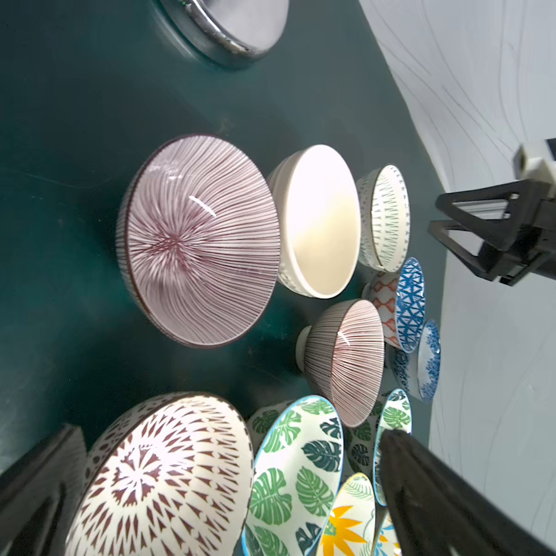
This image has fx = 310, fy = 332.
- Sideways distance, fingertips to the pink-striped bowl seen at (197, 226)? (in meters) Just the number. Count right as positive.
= -0.024
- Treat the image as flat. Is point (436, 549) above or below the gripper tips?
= below
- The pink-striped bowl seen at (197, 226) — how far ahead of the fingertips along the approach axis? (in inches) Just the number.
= 5.7
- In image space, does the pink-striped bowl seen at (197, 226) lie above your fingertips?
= yes
